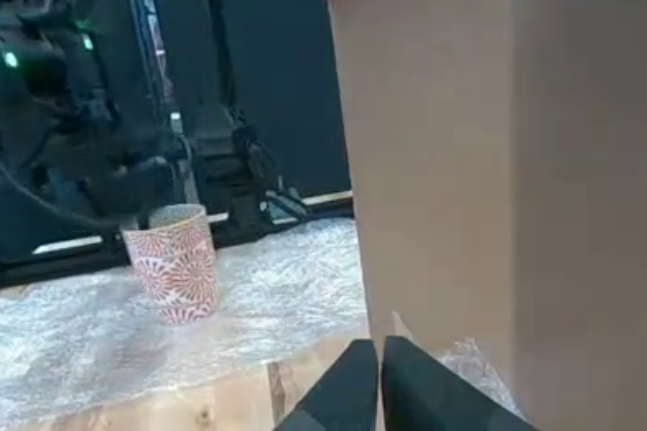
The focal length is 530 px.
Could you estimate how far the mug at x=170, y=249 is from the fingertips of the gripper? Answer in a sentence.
From the end effector fingertips to the mug at x=170, y=249 it is 42.8 cm.
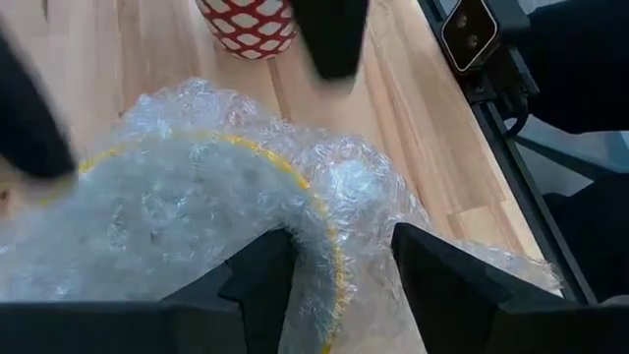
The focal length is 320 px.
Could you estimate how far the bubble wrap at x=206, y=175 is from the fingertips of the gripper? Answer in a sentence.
From the end effector fingertips to the bubble wrap at x=206, y=175 it is 5.8 cm.
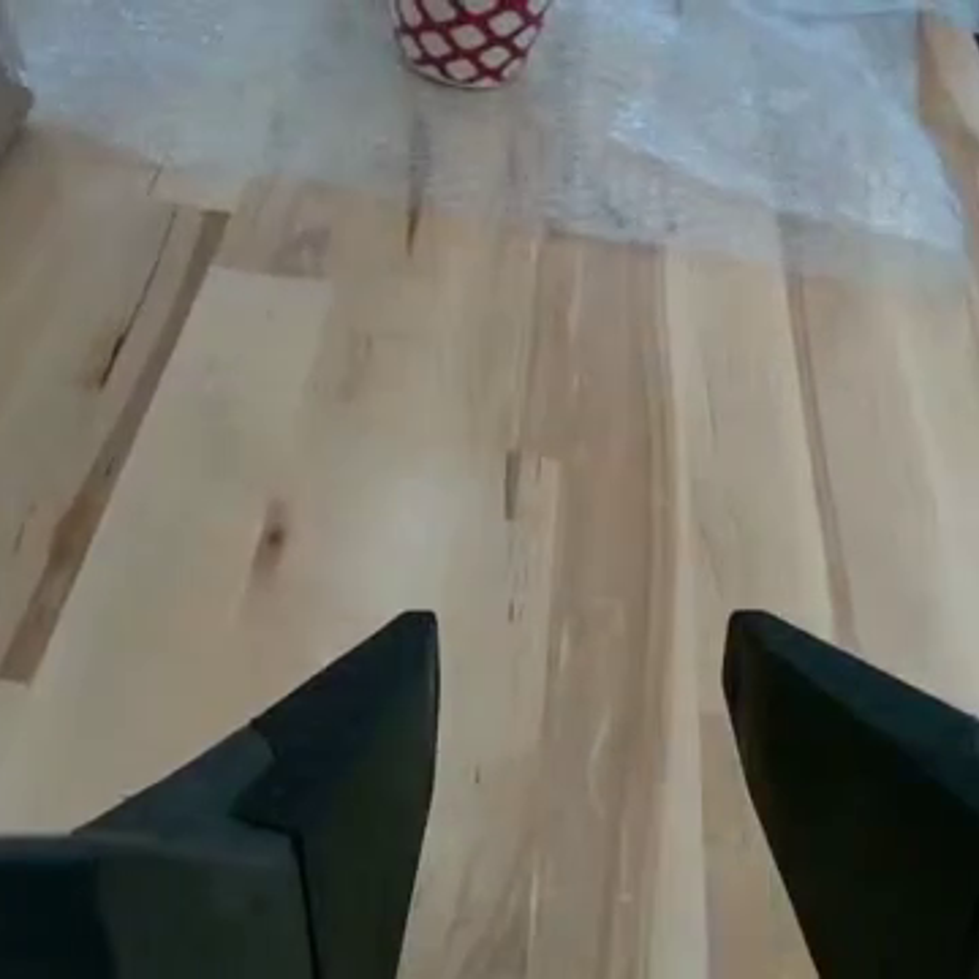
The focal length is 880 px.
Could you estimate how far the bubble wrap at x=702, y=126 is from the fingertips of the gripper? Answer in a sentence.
From the end effector fingertips to the bubble wrap at x=702, y=126 it is 36.7 cm.
